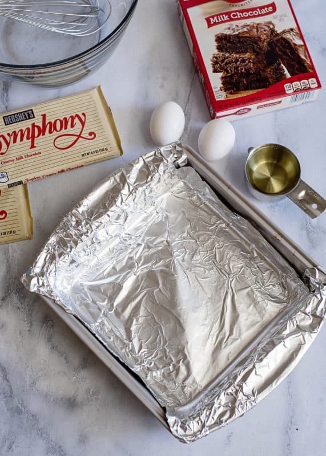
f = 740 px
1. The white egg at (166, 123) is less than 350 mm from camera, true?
nope
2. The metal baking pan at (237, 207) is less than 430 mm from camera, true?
nope
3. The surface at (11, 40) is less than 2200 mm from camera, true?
yep
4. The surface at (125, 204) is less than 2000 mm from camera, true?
yep
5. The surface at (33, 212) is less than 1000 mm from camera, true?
yep
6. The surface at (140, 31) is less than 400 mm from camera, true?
nope
